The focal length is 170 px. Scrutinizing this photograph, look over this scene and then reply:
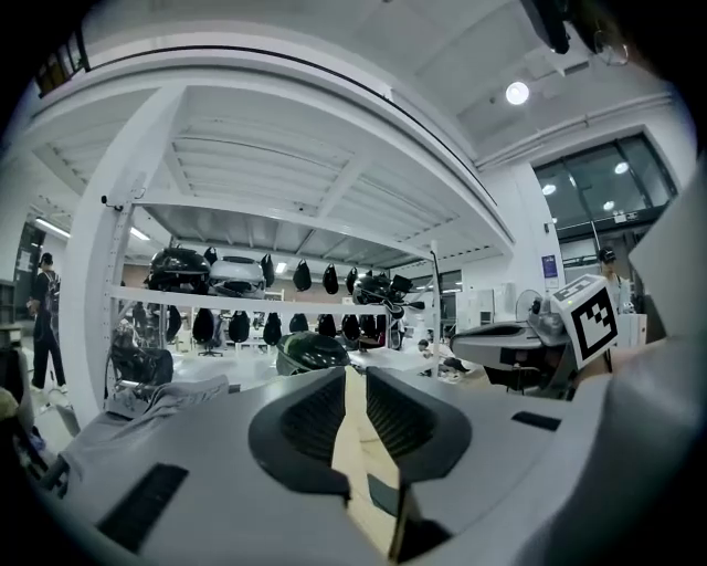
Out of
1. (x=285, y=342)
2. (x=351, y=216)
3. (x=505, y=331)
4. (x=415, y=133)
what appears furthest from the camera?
(x=351, y=216)

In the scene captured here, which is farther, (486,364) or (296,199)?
(296,199)

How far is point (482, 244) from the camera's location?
3.304 metres

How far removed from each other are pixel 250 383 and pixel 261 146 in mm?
1992

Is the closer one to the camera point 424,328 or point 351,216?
point 351,216

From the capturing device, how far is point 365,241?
42.06 inches

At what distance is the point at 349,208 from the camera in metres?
2.453

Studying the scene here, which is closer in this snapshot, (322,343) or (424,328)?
(322,343)

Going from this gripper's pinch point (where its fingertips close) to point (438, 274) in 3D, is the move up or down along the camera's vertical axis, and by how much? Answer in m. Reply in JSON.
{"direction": "up", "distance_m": 0.133}

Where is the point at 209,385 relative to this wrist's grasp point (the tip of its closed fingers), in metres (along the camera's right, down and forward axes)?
(-0.355, 0.191, 0.183)

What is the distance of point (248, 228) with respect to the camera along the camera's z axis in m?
0.856

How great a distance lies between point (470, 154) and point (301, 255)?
4.912 meters

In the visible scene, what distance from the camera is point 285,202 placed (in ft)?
7.325

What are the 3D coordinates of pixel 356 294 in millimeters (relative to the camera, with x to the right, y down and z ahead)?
(25, 77, 1247)

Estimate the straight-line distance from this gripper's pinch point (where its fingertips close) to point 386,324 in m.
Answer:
1.692

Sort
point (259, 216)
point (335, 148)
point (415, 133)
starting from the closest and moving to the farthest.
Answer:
1. point (259, 216)
2. point (415, 133)
3. point (335, 148)

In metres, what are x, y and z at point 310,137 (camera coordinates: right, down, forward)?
(-0.388, -1.359, 1.229)

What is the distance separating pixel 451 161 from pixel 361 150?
40.66 inches

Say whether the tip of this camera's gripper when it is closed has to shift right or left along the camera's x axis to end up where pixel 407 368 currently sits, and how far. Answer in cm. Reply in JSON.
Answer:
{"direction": "right", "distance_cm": 35.2}

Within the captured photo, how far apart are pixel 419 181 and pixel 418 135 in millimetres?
443

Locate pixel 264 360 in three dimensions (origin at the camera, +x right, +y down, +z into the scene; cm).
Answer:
(-63.7, 55.3, 106.4)

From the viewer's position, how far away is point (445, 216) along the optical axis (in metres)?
2.461

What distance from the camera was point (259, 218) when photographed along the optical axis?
709mm

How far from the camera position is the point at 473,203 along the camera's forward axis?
5.706 feet

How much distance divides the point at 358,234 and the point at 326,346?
2.111 feet

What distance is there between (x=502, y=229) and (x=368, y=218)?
257.0 centimetres

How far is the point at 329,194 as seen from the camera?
6.502 ft
